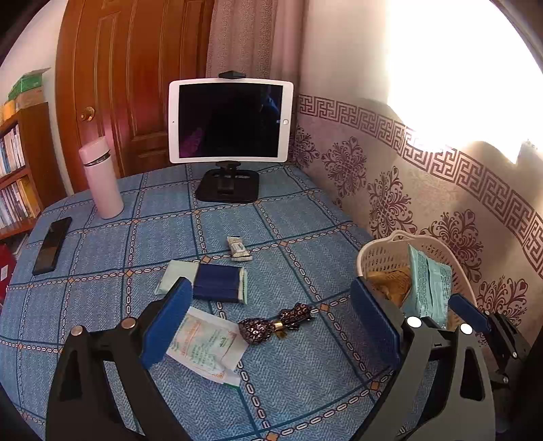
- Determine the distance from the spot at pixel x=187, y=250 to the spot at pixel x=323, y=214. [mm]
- 263 millimeters.
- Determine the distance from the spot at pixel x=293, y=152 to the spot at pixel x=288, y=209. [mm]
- 210 millimeters.
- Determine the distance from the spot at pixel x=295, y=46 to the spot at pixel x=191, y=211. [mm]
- 458 millimeters.
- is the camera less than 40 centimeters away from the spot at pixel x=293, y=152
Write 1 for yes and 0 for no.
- 0
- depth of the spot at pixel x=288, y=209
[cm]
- 41.6 centimeters.
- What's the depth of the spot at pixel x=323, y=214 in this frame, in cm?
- 40.8 centimeters.
